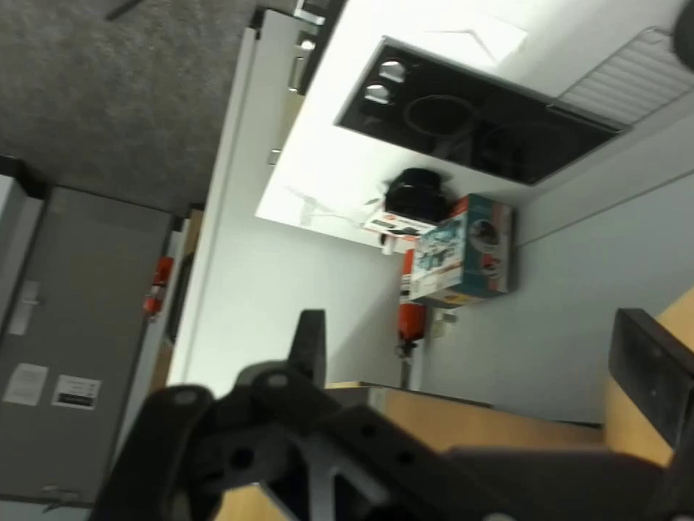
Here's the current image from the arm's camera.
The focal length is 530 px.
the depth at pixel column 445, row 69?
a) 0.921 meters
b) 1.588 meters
a
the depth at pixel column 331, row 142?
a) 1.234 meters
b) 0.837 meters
a
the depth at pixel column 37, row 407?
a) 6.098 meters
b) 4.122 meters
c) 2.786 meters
b
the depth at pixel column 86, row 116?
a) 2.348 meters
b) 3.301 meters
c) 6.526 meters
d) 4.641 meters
b
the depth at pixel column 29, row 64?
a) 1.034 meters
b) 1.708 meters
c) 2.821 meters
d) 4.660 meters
c
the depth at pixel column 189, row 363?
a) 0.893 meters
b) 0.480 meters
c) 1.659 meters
c
